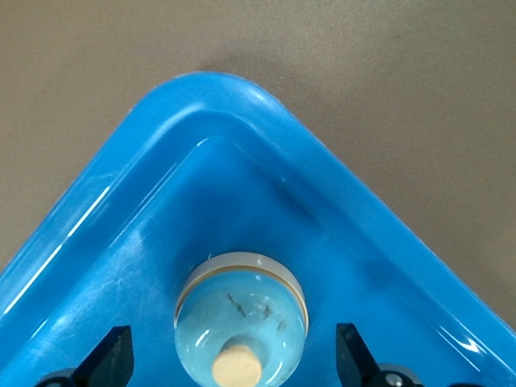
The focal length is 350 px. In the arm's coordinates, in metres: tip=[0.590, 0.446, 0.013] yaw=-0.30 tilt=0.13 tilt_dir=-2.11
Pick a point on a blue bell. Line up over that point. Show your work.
Blue bell: at (242, 324)
Where the gripper would land: (233, 330)
Error right in the image: about 0.005 m
Error up in the image: about 0.017 m
Image right, in the arm's axes = (cos(yaw), sin(yaw)) = (cos(-0.30), sin(-0.30)) = (0.955, -0.296)
Image up, in the arm's axes = (-sin(yaw), cos(yaw)) = (0.296, 0.955)
Move = error right * image right + error up * image up = 0.005 * (0.955, -0.296) + 0.017 * (0.296, 0.955) = (0.010, 0.015) m
New position = tip + move = (0.590, 0.446) + (0.010, 0.015) = (0.600, 0.461) m
Length of the move = sqrt(0.010^2 + 0.015^2) = 0.018 m
Already lined up (within 0.02 m)? 0.018 < 0.02, so yes
